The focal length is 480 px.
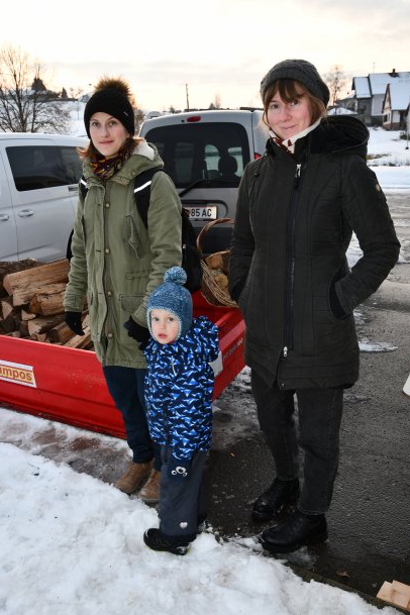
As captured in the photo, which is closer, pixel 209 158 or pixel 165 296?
pixel 165 296

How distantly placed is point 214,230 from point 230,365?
1.55 meters

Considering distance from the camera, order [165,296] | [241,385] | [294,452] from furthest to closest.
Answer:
[241,385]
[294,452]
[165,296]

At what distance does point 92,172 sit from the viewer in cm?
244

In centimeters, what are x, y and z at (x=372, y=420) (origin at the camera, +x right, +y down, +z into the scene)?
(127, 86, 369)

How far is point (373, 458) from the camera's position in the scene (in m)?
3.22

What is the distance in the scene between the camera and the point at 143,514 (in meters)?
2.69

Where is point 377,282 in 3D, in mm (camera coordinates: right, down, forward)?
(674, -99, 1896)

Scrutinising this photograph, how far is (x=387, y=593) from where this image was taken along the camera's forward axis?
213cm

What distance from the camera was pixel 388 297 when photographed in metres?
6.76

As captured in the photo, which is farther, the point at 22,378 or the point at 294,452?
the point at 22,378

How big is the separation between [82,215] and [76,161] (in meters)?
4.58

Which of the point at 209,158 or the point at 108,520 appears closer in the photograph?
the point at 108,520

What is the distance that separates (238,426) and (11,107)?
32435 millimetres

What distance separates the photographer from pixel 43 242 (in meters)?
6.04

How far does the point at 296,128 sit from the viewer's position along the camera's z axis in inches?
76.8

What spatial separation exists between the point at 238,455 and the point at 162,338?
144cm

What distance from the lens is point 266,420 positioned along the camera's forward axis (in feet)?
8.20

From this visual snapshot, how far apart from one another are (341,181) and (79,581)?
2.15 meters

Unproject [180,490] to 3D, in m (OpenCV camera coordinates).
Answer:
(-0.12, 0.91, 2.40)

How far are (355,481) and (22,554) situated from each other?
195 centimetres

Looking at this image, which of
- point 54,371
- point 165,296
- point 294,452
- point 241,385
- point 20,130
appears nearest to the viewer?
point 165,296

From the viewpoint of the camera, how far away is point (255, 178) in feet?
7.26
